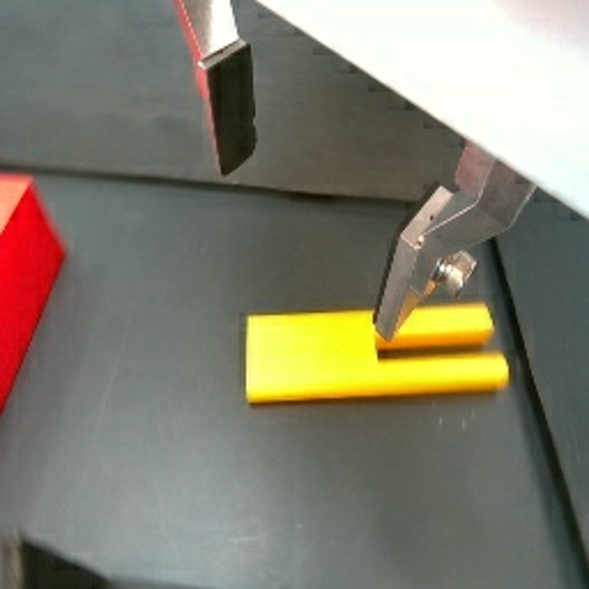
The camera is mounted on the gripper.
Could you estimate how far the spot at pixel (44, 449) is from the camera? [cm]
19 centimetres

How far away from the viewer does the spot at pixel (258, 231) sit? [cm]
27 centimetres

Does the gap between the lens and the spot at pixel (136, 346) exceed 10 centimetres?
Yes

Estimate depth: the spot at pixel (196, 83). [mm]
275 millimetres

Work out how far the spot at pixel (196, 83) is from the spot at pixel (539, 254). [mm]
259 millimetres

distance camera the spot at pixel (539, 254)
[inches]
9 inches

